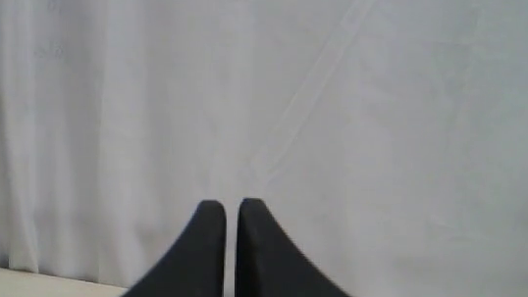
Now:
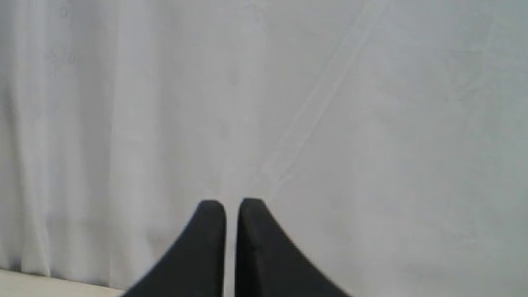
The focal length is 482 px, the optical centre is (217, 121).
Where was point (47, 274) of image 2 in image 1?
[35, 271]
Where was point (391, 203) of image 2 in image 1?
[379, 197]
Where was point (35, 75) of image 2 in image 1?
[22, 70]
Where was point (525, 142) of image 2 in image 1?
[512, 137]
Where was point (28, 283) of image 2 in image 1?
[17, 280]
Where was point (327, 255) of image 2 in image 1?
[316, 249]
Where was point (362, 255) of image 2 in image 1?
[351, 249]
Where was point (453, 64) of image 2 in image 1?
[442, 59]
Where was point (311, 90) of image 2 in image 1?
[301, 85]
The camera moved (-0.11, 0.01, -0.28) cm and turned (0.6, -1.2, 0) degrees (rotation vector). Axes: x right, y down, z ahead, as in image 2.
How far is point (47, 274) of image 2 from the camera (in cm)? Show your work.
In image 1: (35, 271)
Lens distortion: small
Without the rotation = (35, 271) rotated by (-0.6, 1.2, 0) degrees = (46, 275)
Parallax in x = 46 − 47 = -1 px, too small to triangulate
Depth ≈ 87.3 cm
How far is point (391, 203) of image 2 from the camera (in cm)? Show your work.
In image 1: (379, 197)
Lens distortion: small
Without the rotation = (379, 197) rotated by (-0.6, 1.2, 0) degrees = (391, 203)
Parallax in x = 391 − 391 = 0 px, too small to triangulate
Depth ≈ 67.1 cm
